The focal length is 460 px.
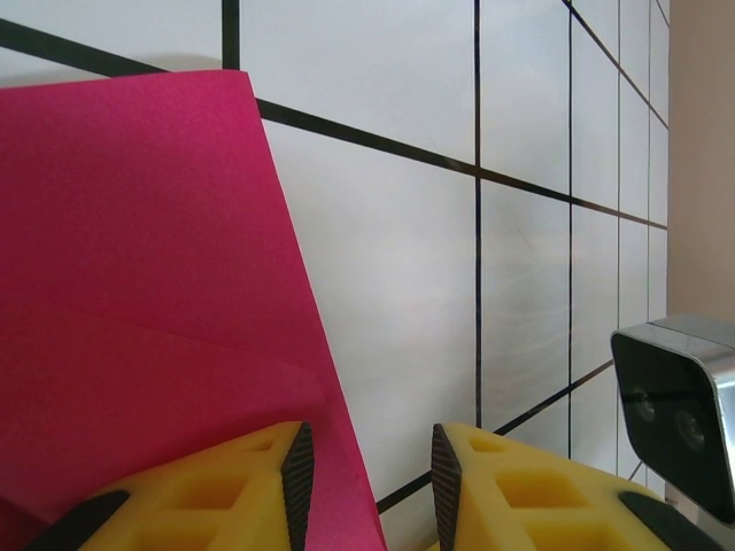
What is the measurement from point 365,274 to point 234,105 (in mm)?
53

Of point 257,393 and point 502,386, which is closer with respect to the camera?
point 257,393

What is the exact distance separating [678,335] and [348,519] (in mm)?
97

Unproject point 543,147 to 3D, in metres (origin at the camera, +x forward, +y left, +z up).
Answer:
(0.210, -0.083, 0.061)

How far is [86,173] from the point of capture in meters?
0.07

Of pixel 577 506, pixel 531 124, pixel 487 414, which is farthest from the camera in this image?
pixel 531 124

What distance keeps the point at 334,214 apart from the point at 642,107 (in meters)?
0.37

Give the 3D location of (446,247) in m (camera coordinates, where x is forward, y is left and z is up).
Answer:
(0.148, -0.026, 0.010)

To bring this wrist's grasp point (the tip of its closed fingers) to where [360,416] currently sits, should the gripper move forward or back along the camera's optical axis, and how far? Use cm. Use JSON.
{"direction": "forward", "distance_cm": 2.5}

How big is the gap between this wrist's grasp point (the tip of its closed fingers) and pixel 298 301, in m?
0.03

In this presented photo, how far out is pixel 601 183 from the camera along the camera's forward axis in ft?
0.92

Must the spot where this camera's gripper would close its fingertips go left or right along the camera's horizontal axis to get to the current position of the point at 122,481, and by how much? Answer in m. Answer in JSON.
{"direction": "left", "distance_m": 0.038}

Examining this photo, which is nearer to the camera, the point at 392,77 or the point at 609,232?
the point at 392,77

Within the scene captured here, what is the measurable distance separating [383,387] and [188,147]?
7.9 centimetres

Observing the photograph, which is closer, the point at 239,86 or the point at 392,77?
the point at 239,86

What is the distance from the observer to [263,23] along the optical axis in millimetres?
95

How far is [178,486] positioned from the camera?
67mm

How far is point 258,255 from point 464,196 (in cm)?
9.1

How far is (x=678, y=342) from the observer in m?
0.11

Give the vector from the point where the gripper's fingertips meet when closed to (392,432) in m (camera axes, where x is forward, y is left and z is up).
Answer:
(0.035, -0.006, -0.010)

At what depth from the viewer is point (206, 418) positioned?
0.08 m

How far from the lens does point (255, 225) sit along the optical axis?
8.8 centimetres

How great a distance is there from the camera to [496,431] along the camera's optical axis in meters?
0.18

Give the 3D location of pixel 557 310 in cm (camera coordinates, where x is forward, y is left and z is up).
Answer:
(22.5, -9.5, -1.6)

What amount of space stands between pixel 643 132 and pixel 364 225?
35.4cm

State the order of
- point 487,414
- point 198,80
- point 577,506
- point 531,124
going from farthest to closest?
point 531,124 > point 487,414 > point 198,80 > point 577,506

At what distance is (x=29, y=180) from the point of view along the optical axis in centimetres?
6.4
